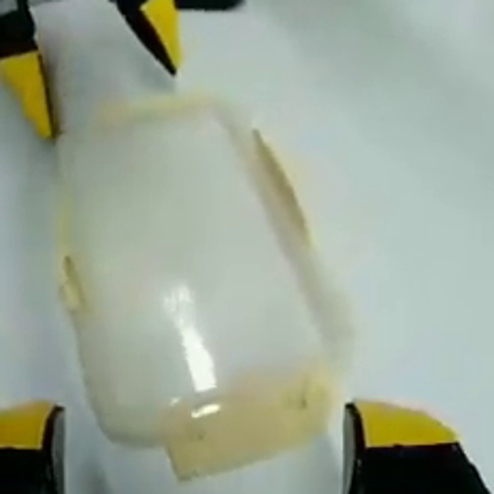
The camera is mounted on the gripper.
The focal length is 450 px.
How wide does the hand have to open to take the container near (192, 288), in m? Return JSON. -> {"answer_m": 0.119}
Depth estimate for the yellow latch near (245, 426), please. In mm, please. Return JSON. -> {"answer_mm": 161}
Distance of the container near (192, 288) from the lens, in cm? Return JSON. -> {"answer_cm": 20.2}
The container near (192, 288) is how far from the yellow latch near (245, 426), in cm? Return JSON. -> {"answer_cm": 6.7}
